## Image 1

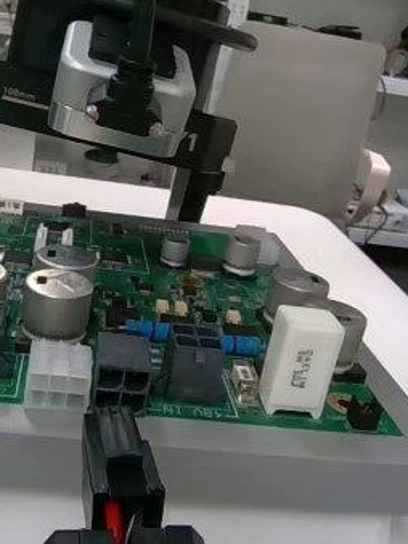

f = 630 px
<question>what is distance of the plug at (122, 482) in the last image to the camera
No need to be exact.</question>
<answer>about 11 cm</answer>
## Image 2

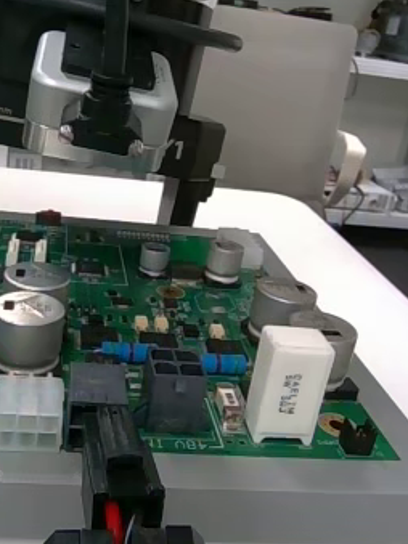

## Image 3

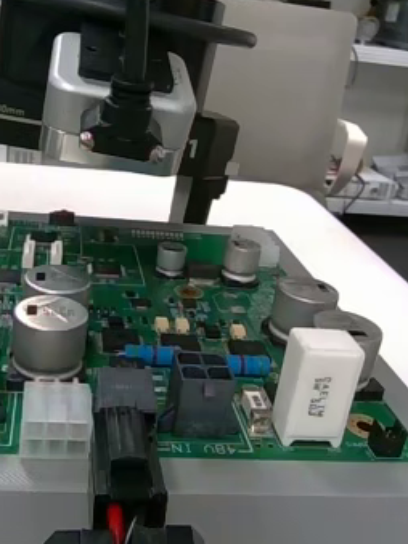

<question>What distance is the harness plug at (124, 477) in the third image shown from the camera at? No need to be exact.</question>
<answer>about 11 cm</answer>
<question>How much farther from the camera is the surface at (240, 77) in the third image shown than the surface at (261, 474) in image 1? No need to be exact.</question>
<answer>159 cm</answer>
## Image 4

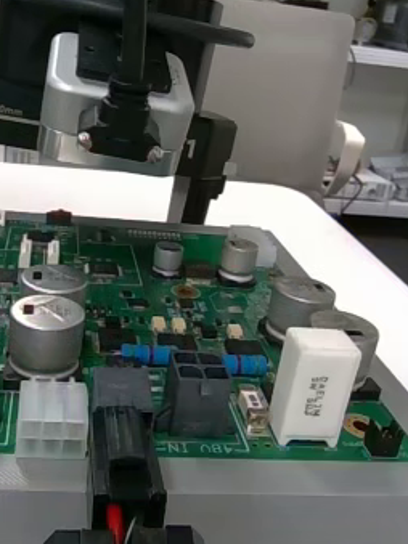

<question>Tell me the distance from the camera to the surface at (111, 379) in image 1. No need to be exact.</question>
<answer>about 15 cm</answer>
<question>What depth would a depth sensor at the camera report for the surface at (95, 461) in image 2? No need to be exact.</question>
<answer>about 12 cm</answer>
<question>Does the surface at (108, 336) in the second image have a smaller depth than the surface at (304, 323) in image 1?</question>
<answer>nope</answer>
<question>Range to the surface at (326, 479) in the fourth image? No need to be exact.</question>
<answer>about 14 cm</answer>
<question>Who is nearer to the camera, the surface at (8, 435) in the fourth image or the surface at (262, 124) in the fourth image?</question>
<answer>the surface at (8, 435) in the fourth image</answer>
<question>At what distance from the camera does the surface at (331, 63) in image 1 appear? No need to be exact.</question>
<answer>about 180 cm</answer>
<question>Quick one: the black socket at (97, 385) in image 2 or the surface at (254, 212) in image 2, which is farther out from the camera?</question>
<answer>the surface at (254, 212) in image 2</answer>
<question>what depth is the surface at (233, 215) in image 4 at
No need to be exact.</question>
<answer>about 79 cm</answer>
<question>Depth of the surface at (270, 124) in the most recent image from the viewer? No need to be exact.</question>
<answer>about 176 cm</answer>
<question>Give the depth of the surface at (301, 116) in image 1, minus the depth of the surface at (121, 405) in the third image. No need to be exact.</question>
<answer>164 cm</answer>
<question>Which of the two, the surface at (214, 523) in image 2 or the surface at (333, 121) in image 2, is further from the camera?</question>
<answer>the surface at (333, 121) in image 2</answer>
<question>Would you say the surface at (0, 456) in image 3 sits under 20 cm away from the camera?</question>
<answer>yep</answer>
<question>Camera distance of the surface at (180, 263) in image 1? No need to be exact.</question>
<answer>about 23 cm</answer>
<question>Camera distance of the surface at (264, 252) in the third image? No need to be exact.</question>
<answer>about 24 cm</answer>
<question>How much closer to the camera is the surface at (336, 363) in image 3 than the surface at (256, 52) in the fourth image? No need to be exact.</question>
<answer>160 cm</answer>
